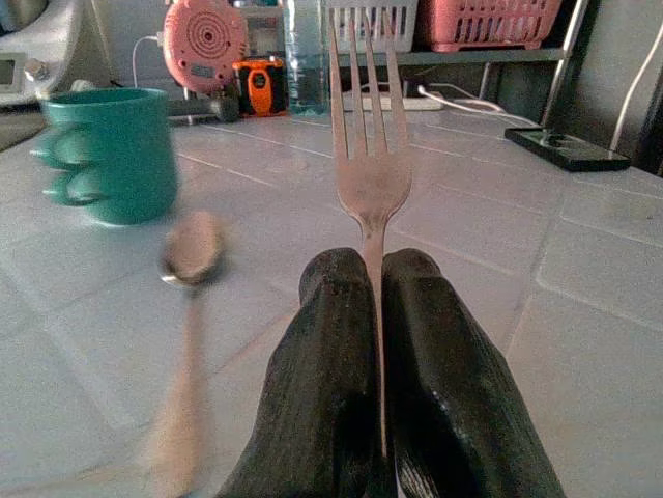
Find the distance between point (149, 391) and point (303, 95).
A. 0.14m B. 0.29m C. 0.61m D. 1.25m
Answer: C
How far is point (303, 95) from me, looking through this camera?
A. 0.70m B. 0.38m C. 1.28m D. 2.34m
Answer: A
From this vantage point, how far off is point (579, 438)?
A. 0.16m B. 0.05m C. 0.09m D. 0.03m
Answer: A
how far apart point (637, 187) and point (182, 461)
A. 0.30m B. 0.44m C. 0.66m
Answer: B
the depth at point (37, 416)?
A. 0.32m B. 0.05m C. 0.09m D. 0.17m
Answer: D
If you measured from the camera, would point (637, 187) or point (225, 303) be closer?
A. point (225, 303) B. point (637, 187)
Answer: A
